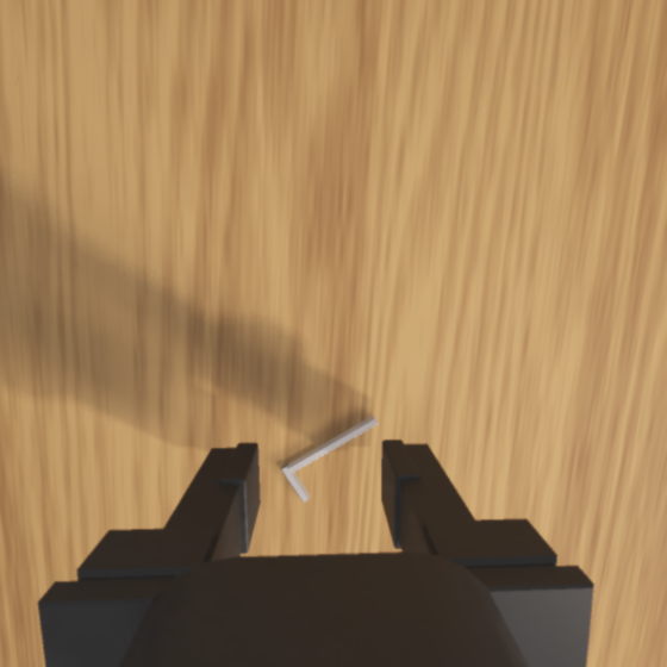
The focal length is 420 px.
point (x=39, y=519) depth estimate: 17cm
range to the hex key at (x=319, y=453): 16cm
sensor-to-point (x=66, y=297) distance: 15cm
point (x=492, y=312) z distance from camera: 16cm
